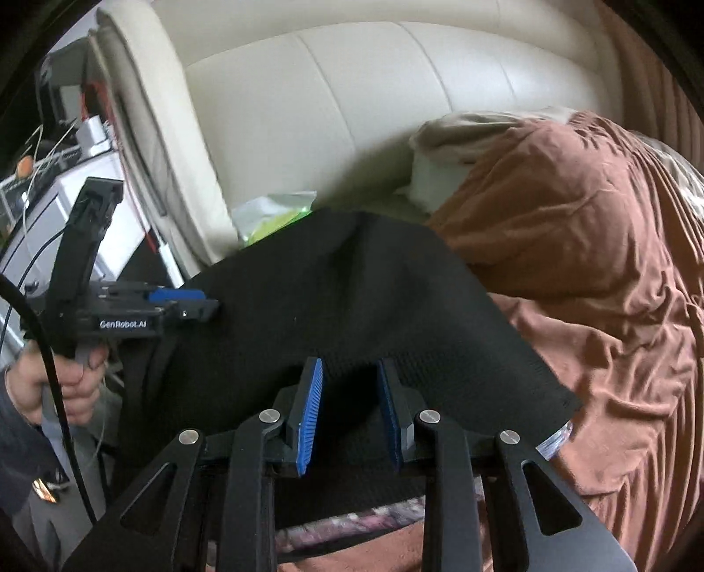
**What depth would a depth sensor at the camera report for the surface at <153, 367> in millimeters? Use a full sentence.**
Relative to the camera, the surface at <153, 367> sits at a depth of 138 mm.

**Guess how far the surface at <493, 226> is from the lens. Measure in millimeters. Use a full sentence.**
Looking through the camera, the surface at <493, 226> is about 245 mm away.

**depth of the surface at <273, 457>
Measure in millimeters. Use a full sentence.**
The z-distance from the camera to the surface at <273, 457> is 62 mm.

**Quick one: depth of the surface at <213, 175> in millimeters? Use a full sentence.**
The distance between the camera and the surface at <213, 175> comes out to 393 mm.

**How distant is the surface at <153, 134> from the surface at <541, 177> in millimeters? Use a full sentence.**
Measured in 3D, the distance from the surface at <541, 177> to the surface at <153, 134> is 515 mm.

**Is the surface at <372, 427> nearer to the point the photo was taken from than the surface at <153, 134>? Reply YES or NO.**
YES

